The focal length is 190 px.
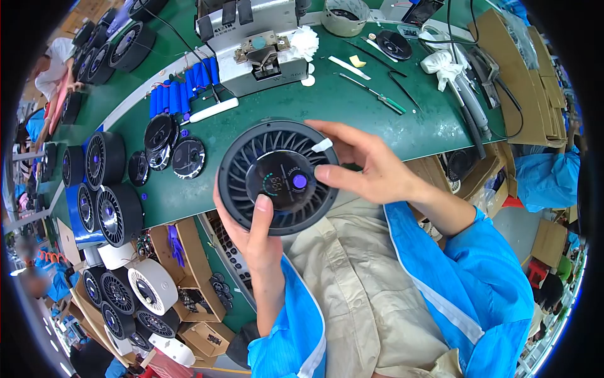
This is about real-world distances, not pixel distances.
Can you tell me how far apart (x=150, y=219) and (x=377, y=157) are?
1.494 feet

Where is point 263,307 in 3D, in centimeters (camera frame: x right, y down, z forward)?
(-5.8, 18.8, 29.3)

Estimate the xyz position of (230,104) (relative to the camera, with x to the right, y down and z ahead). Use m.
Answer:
(-0.113, -0.159, 0.284)

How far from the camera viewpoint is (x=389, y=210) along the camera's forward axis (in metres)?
0.406

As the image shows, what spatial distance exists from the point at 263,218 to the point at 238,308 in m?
0.400

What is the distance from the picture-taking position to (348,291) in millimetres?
260

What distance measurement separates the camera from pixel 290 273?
0.355m

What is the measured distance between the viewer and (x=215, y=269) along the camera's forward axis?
0.446 metres

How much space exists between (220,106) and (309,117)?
0.154 m

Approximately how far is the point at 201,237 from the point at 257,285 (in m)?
0.237

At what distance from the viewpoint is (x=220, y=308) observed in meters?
0.437

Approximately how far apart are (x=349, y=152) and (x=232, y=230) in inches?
7.71

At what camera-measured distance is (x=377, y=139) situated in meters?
0.199

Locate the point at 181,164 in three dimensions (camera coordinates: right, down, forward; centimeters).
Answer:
(-21.2, -6.3, 30.3)

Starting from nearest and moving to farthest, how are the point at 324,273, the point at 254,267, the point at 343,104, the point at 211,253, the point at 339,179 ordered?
the point at 339,179
the point at 254,267
the point at 343,104
the point at 324,273
the point at 211,253

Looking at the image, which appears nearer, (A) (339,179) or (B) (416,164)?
(A) (339,179)

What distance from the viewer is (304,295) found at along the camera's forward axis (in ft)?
0.946

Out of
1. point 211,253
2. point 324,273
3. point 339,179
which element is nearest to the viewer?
point 339,179

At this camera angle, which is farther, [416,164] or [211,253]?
[416,164]

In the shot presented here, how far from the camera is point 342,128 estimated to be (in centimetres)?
21.0

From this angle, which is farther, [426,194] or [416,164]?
[416,164]

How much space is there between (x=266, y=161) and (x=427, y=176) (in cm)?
64.6

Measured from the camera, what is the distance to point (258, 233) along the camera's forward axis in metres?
0.214
